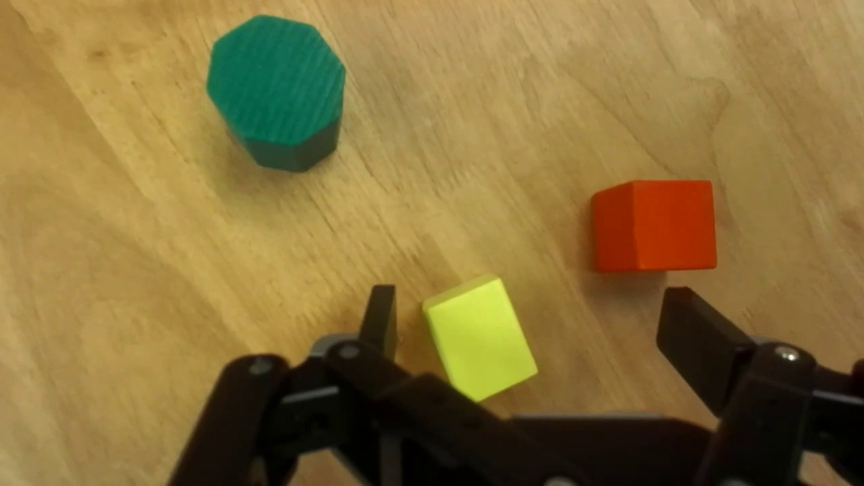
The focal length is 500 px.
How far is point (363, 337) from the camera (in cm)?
12.5
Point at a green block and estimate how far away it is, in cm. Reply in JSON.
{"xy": [277, 88], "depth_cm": 14.1}
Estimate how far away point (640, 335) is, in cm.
20.1
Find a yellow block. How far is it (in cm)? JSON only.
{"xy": [482, 341], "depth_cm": 15.8}
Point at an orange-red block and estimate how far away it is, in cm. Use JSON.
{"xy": [658, 226], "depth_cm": 17.4}
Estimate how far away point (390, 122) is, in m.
0.19
